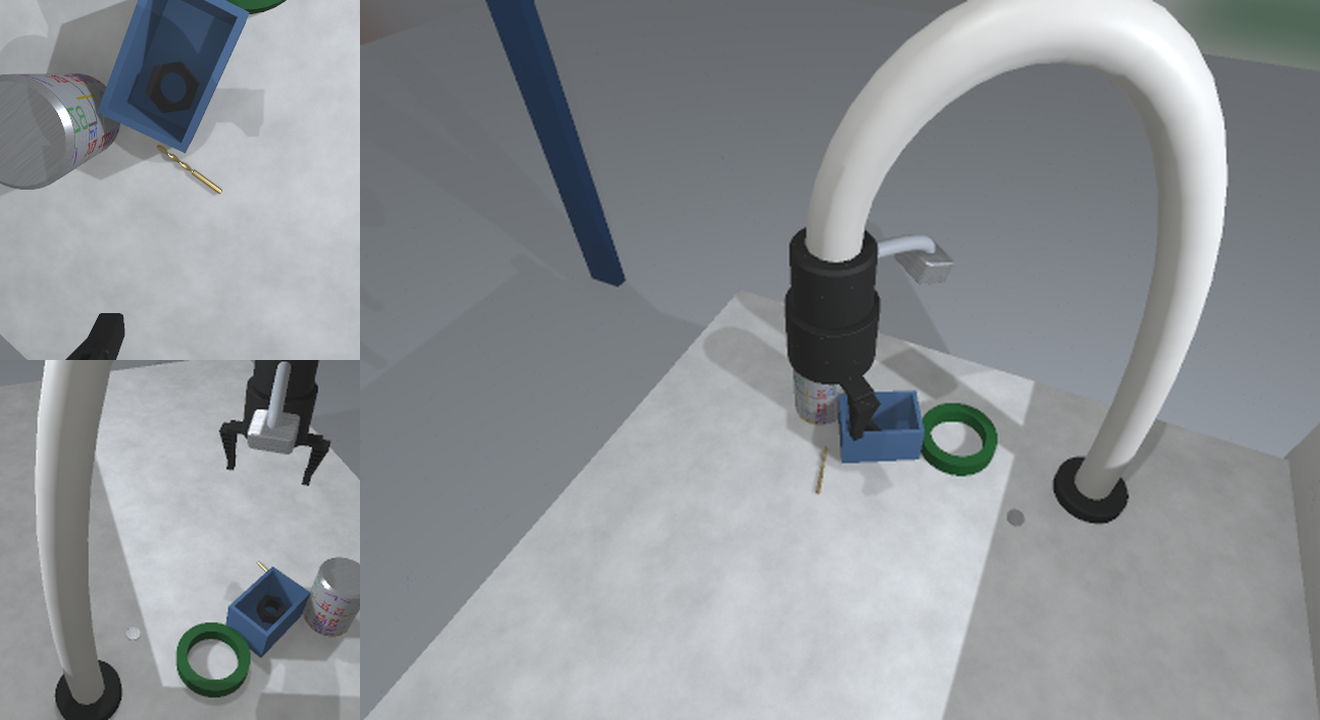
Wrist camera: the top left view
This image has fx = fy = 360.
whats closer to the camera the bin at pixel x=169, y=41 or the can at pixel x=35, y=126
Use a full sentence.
Of the two, the bin at pixel x=169, y=41 and the can at pixel x=35, y=126, the one nearest the camera is the can.

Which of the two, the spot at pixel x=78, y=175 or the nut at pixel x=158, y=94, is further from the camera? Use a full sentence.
Looking at the spot at pixel x=78, y=175 and the nut at pixel x=158, y=94, the one further back is the spot at pixel x=78, y=175.

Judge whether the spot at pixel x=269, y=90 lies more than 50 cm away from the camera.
nope

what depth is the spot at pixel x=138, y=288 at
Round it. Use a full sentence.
The camera depth at the spot at pixel x=138, y=288 is 39 cm.

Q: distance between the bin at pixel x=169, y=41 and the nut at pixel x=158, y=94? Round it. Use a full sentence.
The estimated distance from the nut at pixel x=158, y=94 to the bin at pixel x=169, y=41 is 5 cm.

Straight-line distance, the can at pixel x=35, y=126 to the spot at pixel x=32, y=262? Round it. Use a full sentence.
The estimated distance from the spot at pixel x=32, y=262 to the can at pixel x=35, y=126 is 21 cm.

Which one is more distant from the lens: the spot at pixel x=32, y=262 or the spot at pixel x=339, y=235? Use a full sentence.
Measured from the camera, the farther of the spot at pixel x=32, y=262 and the spot at pixel x=339, y=235 is the spot at pixel x=32, y=262.

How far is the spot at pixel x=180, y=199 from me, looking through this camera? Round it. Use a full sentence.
Looking through the camera, the spot at pixel x=180, y=199 is about 35 cm away.

